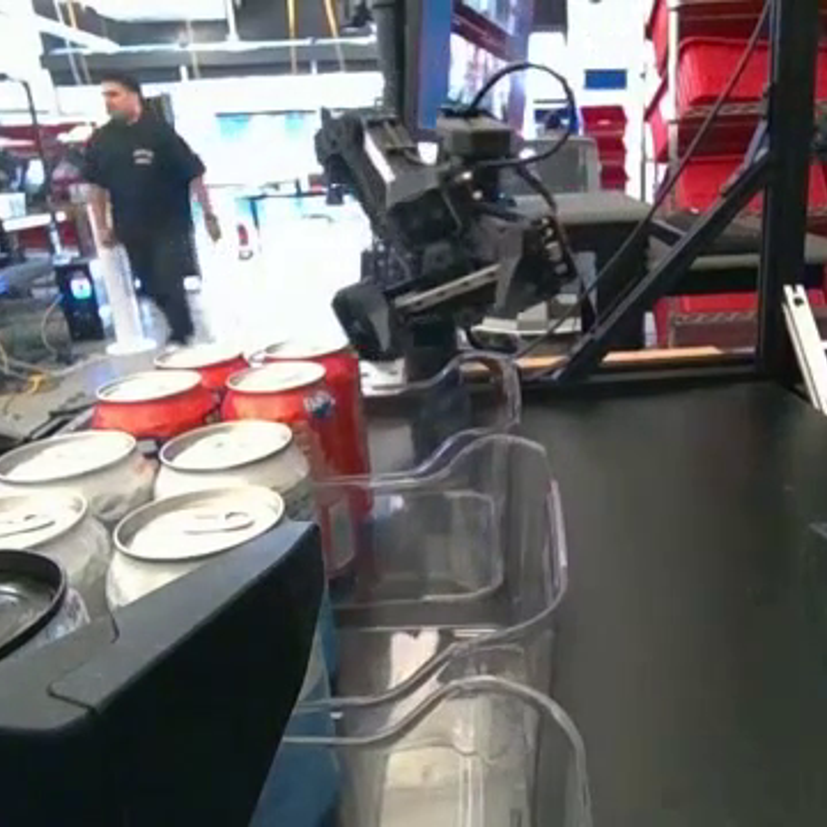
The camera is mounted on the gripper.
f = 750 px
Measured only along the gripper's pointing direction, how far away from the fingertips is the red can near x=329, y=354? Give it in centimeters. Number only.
36

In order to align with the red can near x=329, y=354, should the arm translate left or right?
left

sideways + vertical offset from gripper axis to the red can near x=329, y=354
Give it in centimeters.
13 left / 7 down

